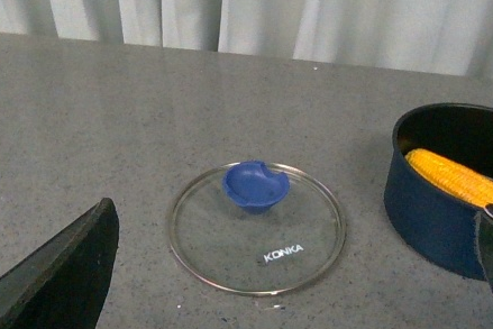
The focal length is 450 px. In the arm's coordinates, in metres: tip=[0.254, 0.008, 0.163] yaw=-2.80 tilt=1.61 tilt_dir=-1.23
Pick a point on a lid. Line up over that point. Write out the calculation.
Lid: pixel (258, 228)
Spot straight below the gripper: below the image
Gap right in the image: about 0.005 m
Gap up in the image: about 0.250 m
Image right, in the arm's axes = (cos(yaw), sin(yaw)) = (cos(-2.80), sin(-2.80)) = (-0.942, -0.335)
Image up, in the arm's axes = (-sin(yaw), cos(yaw)) = (0.335, -0.942)
Move = gap right * image right + gap up * image up = 0.005 * (-0.942, -0.335) + 0.250 * (0.335, -0.942) = (0.079, -0.237) m
New position = tip + move = (0.254, 0.008) + (0.079, -0.237) = (0.333, -0.229) m
Distance to move = sqrt(0.079^2 + (-0.237)^2) = 0.250 m
Lined up to begin with (within 0.02 m)? 0.250 >= 0.02, so no
